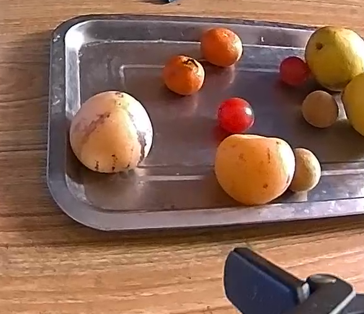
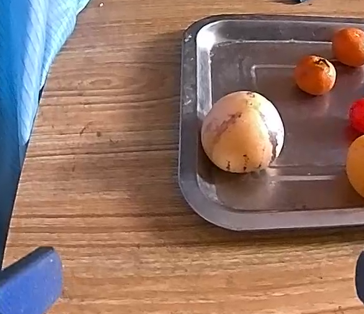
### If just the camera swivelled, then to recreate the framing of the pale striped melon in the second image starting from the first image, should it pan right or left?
left

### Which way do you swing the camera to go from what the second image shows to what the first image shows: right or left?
right

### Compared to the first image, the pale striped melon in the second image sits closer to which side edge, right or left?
right

